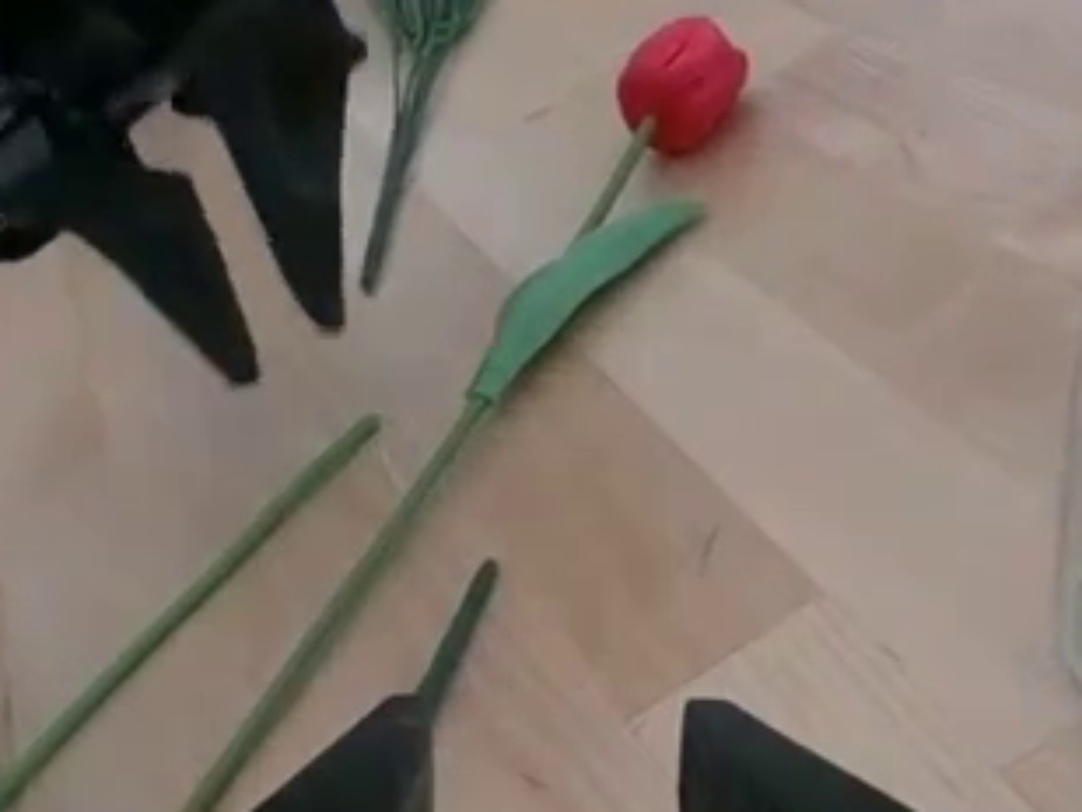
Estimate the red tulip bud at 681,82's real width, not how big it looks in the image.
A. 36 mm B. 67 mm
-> A
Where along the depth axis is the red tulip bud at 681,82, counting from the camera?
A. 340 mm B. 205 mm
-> A
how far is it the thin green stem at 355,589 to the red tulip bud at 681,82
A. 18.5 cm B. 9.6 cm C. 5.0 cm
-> A
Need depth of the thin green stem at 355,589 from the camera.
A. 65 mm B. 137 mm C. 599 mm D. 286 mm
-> D
